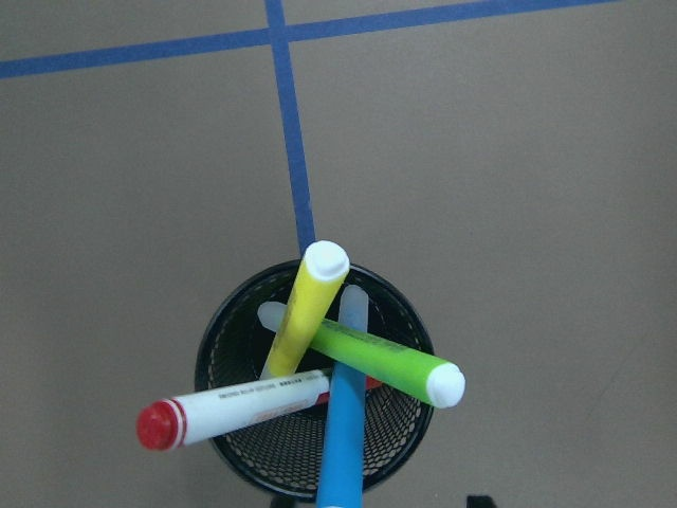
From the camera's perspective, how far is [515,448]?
0.277m

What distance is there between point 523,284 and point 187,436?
0.205 meters

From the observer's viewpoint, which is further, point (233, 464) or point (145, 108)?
point (145, 108)

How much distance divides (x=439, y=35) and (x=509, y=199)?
106mm

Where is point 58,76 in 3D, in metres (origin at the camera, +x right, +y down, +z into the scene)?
(-0.161, -0.101, 0.280)

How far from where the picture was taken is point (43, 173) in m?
0.277

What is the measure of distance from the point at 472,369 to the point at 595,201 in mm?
122

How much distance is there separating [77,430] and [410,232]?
0.217m

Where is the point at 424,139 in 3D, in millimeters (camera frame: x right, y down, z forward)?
(50, -66, 285)

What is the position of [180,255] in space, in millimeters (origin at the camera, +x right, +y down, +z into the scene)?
(-90, 2, 276)

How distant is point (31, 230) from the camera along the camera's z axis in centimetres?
27.5

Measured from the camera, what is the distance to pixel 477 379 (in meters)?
0.278

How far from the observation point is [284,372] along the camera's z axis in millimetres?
223

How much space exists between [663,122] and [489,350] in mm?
173

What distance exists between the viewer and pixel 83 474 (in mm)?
268

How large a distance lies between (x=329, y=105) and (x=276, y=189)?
0.058 metres

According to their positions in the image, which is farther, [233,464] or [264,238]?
[264,238]

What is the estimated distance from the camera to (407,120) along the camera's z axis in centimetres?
28.5

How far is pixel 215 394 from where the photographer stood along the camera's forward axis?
0.167 meters

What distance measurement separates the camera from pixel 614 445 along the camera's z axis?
279 millimetres
